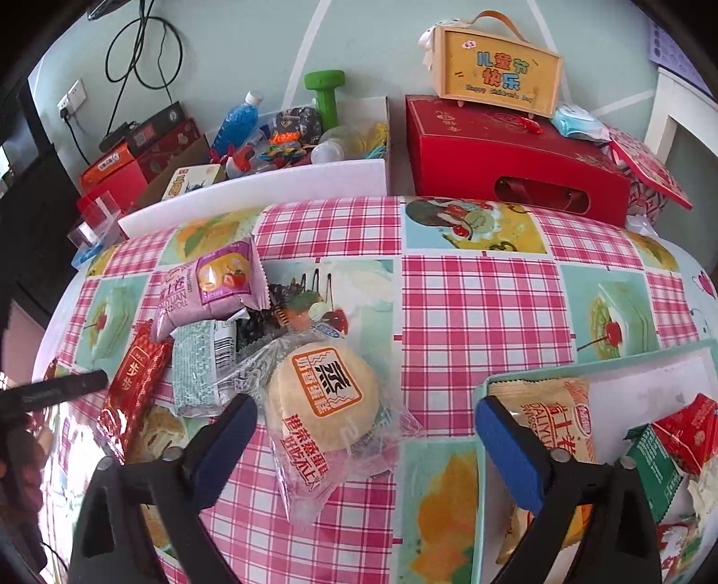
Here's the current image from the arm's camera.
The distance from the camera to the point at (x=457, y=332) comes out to 170 mm.
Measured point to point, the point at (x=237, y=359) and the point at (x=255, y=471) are 70 mm apart.
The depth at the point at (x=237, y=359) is 152 mm.
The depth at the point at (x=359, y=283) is 192 mm.
